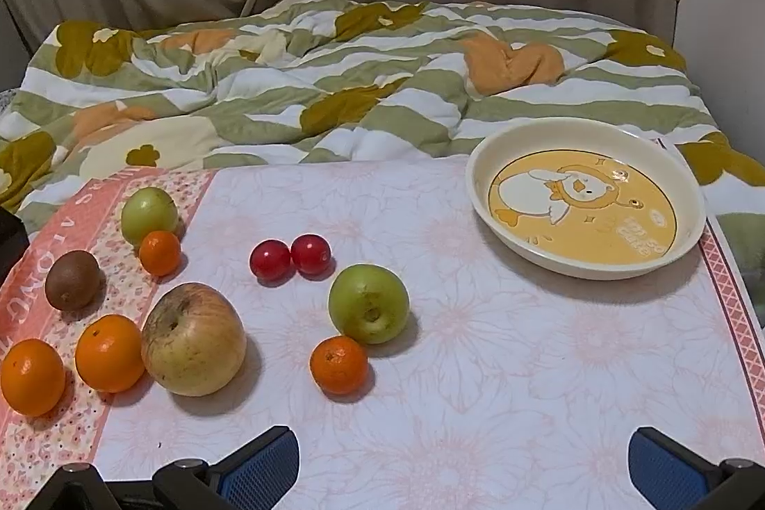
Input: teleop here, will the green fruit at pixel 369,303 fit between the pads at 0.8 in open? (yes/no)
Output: no
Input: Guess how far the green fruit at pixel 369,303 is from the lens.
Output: I'd estimate 31.2 cm.
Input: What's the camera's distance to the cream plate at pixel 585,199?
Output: Around 42.8 cm.
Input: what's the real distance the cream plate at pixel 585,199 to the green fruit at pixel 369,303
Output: roughly 21.9 cm
